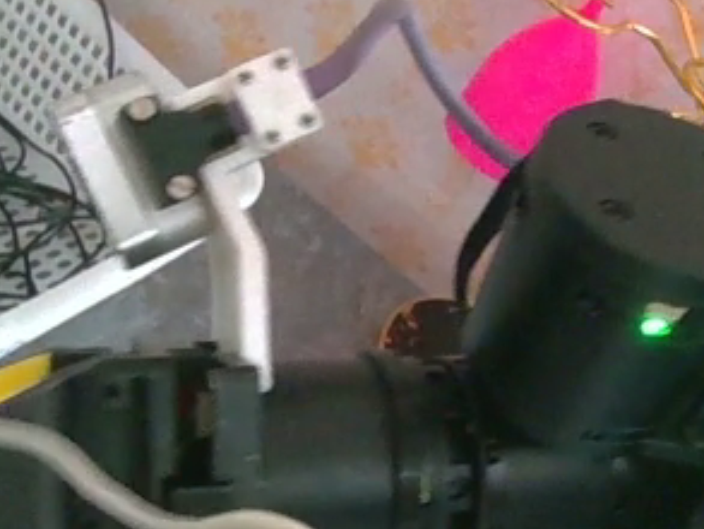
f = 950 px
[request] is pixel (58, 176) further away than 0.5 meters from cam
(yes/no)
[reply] Yes
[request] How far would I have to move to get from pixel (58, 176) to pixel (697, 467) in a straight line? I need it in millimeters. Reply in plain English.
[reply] The distance separating pixel (58, 176) and pixel (697, 467) is roughly 509 millimeters.
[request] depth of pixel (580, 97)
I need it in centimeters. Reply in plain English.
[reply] Pixel (580, 97) has a depth from the camera of 59.2 centimeters.
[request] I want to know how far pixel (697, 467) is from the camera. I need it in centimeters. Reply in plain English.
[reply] Pixel (697, 467) lies at roughly 21.5 centimeters from the camera.
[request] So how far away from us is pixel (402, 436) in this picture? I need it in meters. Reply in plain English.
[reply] The distance between the lens and pixel (402, 436) is 0.209 meters.
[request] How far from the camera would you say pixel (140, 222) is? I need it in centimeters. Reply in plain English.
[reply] Along the camera's viewing axis, pixel (140, 222) is 20.8 centimeters out.
